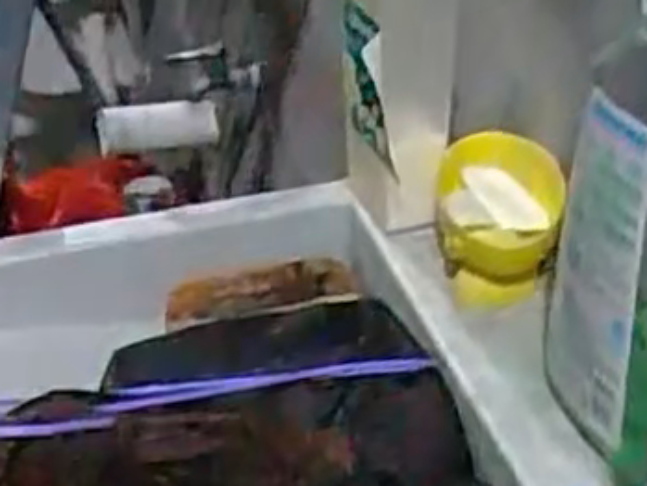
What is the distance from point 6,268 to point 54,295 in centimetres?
3.3

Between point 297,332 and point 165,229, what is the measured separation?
11.7cm

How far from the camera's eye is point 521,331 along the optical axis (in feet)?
2.047

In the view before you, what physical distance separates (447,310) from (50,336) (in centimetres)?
25.2

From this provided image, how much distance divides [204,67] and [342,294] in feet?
2.673

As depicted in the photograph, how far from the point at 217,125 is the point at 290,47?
1.086ft

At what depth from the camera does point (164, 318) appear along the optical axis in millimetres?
737

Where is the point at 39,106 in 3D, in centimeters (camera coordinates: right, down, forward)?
(-48.3, -23.2, 205.3)

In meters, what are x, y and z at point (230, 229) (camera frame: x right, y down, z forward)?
(-0.056, -0.008, 0.726)

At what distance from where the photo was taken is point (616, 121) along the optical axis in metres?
0.461

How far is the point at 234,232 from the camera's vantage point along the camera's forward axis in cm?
72.7

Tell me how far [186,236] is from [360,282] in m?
0.119

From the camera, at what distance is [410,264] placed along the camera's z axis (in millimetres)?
664

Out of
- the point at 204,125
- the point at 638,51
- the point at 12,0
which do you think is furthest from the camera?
the point at 204,125

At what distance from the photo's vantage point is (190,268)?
729 millimetres

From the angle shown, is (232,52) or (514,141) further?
(232,52)

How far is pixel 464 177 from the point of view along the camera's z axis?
69.1cm

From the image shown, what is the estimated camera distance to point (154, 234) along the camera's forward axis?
0.722m

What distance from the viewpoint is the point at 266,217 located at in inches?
28.75

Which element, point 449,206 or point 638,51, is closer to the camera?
point 638,51

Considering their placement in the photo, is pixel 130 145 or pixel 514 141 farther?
pixel 130 145

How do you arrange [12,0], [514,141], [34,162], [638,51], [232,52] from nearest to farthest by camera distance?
[638,51]
[514,141]
[12,0]
[232,52]
[34,162]

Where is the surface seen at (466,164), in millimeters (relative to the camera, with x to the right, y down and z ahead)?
(82, -46, 689)
